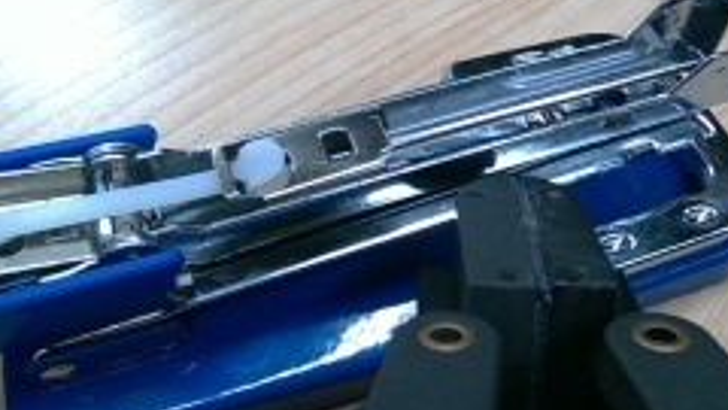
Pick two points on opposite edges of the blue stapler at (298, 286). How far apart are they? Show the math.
Physical span ≈ 4.4 cm
Edges: (264, 130), (325, 406)
Span in pixels = √((325 − 264)² + (406 − 130)²) = 283 px
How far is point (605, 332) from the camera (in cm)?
7.0
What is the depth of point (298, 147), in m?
0.097
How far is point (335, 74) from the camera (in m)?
0.151
